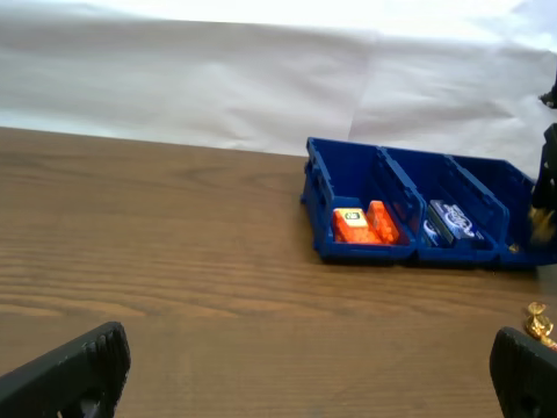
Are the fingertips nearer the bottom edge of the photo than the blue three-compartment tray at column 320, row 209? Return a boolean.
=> true
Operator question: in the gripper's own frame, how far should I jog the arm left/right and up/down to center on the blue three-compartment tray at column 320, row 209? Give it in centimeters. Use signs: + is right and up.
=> (0.1, -10.5)
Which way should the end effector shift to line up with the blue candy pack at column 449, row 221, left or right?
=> right
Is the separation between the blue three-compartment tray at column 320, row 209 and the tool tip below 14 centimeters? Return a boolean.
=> false
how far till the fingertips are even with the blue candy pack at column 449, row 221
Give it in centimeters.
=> 31.9
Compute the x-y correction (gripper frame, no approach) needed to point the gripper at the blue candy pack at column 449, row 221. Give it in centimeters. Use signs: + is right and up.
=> (14.8, -13.0)
